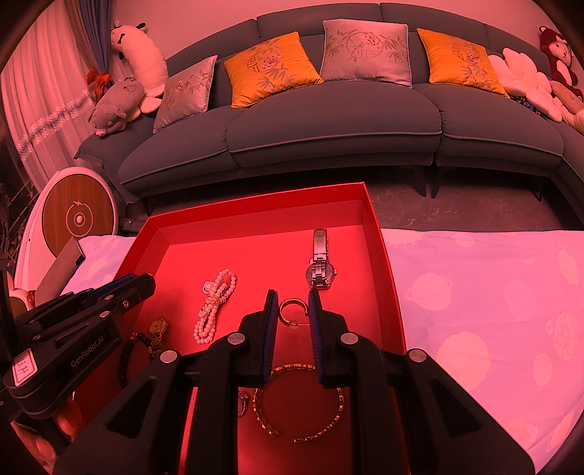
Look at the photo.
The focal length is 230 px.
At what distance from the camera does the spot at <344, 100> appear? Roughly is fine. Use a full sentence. The z-distance from the camera to the spot at <344, 100> is 24 inches.
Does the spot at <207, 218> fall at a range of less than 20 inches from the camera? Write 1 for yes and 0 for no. 1
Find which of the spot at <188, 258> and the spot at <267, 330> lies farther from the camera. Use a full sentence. Looking at the spot at <188, 258> and the spot at <267, 330>, the one further back is the spot at <188, 258>.
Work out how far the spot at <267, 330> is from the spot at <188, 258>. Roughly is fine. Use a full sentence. The spot at <188, 258> lies at a distance from the spot at <267, 330> of about 7 inches.
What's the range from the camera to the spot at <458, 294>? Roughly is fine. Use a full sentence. From the lens, the spot at <458, 294> is about 5 inches away.
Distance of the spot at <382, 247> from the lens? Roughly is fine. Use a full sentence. Relative to the camera, the spot at <382, 247> sits at a depth of 5 inches.
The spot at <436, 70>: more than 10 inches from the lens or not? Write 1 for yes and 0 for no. 1
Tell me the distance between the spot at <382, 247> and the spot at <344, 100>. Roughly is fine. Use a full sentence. In the real scene, the spot at <382, 247> and the spot at <344, 100> are separated by 26 inches, point to point.
